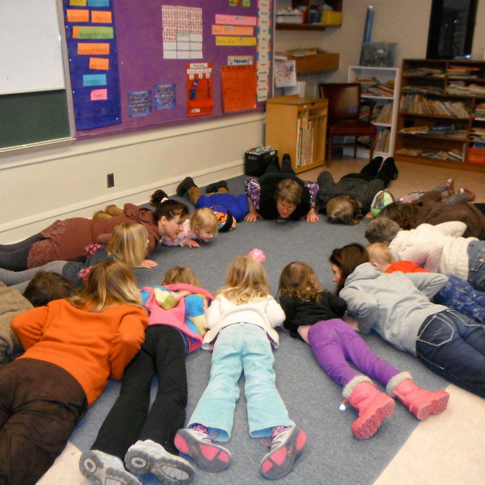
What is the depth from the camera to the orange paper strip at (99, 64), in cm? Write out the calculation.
Opposite edges: (89, 63), (109, 64)
True size across the view ≈ 14.5 cm
Apparent size = √((109 − 89)² + (64 − 63)²) = 20 px
Focal length ≈ 490 px
Distance = focal length × true size ÷ apparent size = 490 × 14.5 ÷ 20 = 355.2 cm
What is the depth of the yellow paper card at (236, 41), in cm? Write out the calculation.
Opposite edges: (215, 41), (256, 41)
True size across the view ≈ 38.6 cm
Apparent size = 256 − 215 = 41 px
Distance = focal length × true size ÷ apparent size = 490 × 38.6 ÷ 41 = 461.3 cm
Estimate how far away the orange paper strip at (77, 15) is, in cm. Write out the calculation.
Opposite edges: (66, 15), (89, 15)
True size across the view ≈ 15.3 cm
Apparent size = 89 − 66 = 23 px
Distance = focal length × true size ÷ apparent size = 490 × 15.3 ÷ 23 = 326.0 cm
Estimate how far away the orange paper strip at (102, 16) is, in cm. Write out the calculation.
Opposite edges: (91, 16), (112, 17)
True size across the view ≈ 14.8 cm
Apparent size = √((112 − 91)² + (17 − 16)²) = 21 px
Distance = focal length × true size ÷ apparent size = 490 × 14.8 ÷ 21 = 345.3 cm
